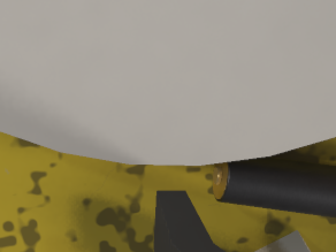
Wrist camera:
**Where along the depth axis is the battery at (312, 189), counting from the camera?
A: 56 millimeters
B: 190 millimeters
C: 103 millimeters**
B

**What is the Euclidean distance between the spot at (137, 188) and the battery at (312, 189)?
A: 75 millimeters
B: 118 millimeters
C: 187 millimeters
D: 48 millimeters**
D

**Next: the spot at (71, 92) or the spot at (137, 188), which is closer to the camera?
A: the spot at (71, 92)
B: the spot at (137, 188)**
A

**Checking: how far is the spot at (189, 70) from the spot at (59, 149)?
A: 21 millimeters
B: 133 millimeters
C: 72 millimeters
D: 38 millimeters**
D

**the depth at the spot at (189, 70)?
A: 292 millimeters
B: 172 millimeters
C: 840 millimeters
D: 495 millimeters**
B

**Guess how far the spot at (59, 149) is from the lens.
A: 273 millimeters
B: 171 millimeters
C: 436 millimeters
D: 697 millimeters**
B

